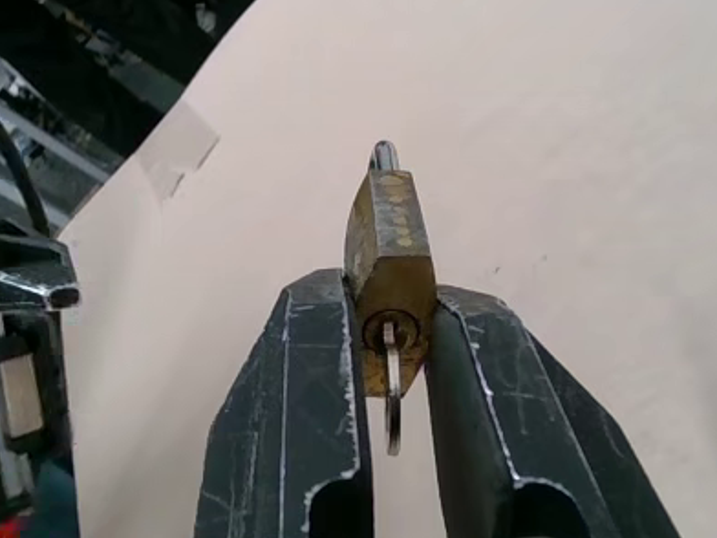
Input: At which pixel can you see a key, and how far away, in m? If it isn't there, say "can't see it".
Output: (388,379), 0.097 metres
